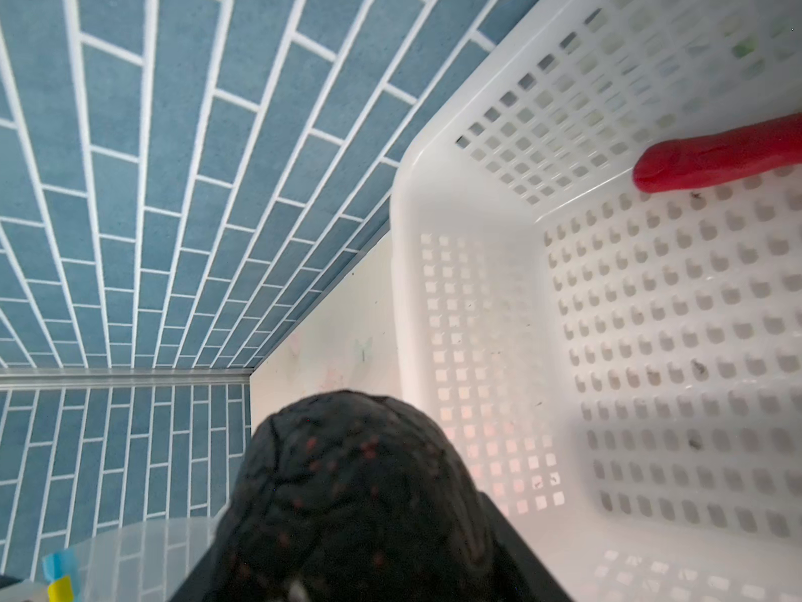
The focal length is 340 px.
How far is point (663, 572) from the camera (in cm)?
16.5
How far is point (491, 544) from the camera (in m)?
0.072
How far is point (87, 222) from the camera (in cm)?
36.7
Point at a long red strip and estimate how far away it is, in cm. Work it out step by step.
Location: (698, 162)
Edge pixels: (732, 130), (742, 178)
Apparent span = sqrt((742 - 732)^2 + (178 - 130)^2) = 49 px
Physical span: about 2.3 cm
Distance = focal length * physical span / apparent span = 340 * 2.3 / 49 = 16.0 cm
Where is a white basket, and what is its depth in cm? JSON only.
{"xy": [618, 325], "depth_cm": 20.5}
